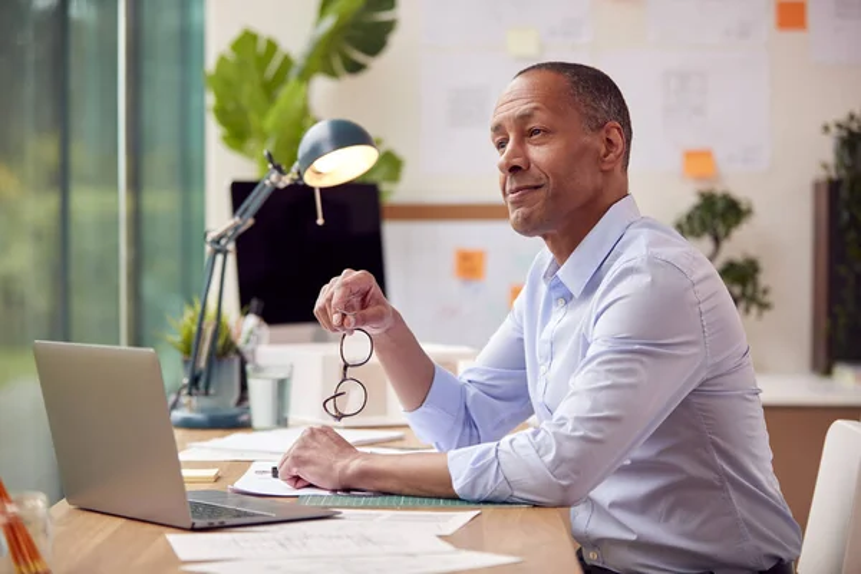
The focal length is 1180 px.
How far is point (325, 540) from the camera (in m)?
1.28
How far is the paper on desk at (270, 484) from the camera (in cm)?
162.8
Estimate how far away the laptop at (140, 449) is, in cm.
140.0
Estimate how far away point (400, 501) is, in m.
1.52
